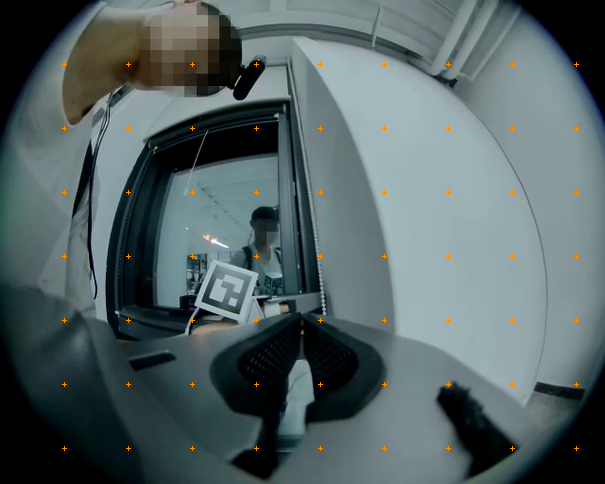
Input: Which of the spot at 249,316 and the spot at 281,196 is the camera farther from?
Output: Between the spot at 281,196 and the spot at 249,316, the one that lies farther from the camera is the spot at 281,196.
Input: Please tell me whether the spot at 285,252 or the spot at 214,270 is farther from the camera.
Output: In terms of distance to the camera, between the spot at 285,252 and the spot at 214,270 the larger belongs to the spot at 285,252.
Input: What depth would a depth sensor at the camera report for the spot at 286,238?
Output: The z-distance from the camera to the spot at 286,238 is 34.4 cm.
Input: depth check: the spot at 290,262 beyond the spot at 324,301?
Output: yes
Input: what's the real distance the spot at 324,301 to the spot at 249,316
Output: In the real scene, the spot at 324,301 and the spot at 249,316 are separated by 13.0 cm, point to point.
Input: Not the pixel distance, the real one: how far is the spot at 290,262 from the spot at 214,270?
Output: Measured point to point, the spot at 290,262 and the spot at 214,270 are 18.8 cm apart.
